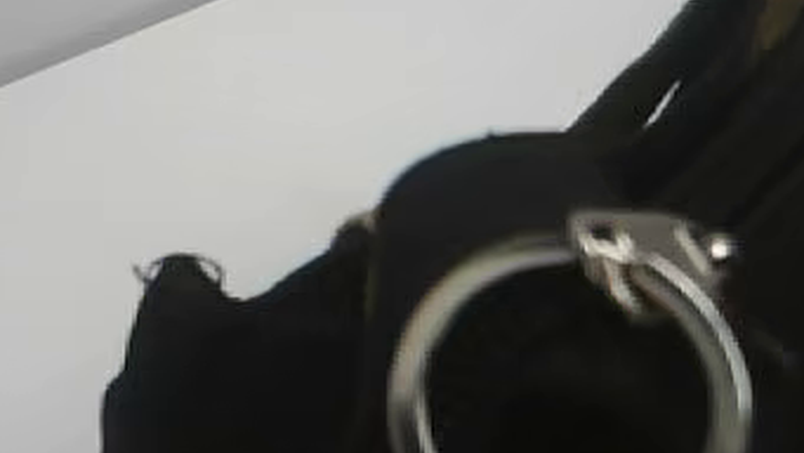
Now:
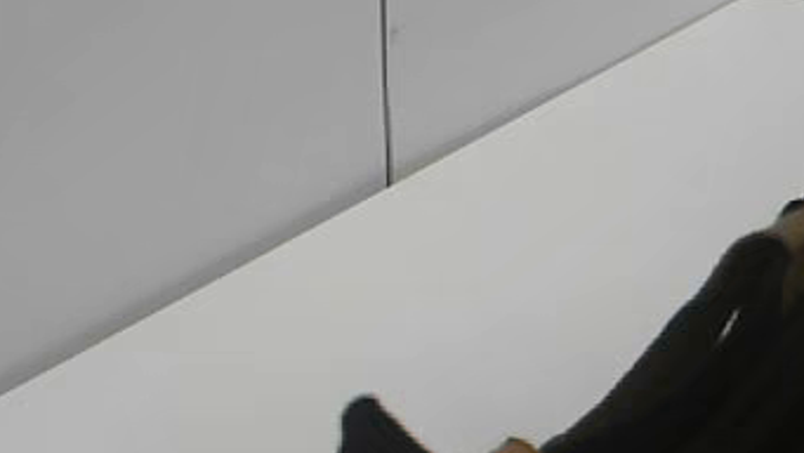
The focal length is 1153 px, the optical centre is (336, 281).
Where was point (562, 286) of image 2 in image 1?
[448, 99]
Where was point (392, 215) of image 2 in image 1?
[266, 11]
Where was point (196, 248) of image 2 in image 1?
[42, 23]
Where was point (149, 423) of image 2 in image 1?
out of view
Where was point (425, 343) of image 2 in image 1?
[299, 147]
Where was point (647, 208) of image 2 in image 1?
[539, 27]
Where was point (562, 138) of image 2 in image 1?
out of view
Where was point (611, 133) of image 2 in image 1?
out of view
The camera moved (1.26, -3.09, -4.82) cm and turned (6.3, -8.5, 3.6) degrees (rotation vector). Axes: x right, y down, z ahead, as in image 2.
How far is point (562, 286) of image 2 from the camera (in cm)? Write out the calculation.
Same point in image 1: (448, 99)
Lens distortion: small
Corrected for the turn = (448, 99) rotated by (-6.3, 8.5, -3.6) degrees = (614, 212)
Parallax in y = 212 − 286 = -74 px
Pixels from centre = 212 − 281 = -69 px
Depth = (focal length × move down − pixels from centre × move ahead) / parallax = (1153 × (-3.09) − (-69) × (-4.82)) / (-74) = (-3562.77 − 332.58) / (-74) = -3895.35 / (-74) = 52.6 cm
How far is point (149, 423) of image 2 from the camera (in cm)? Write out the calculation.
Same point in image 1: out of view, so can't triangulate
Estimated depth ≈ 47.9 cm
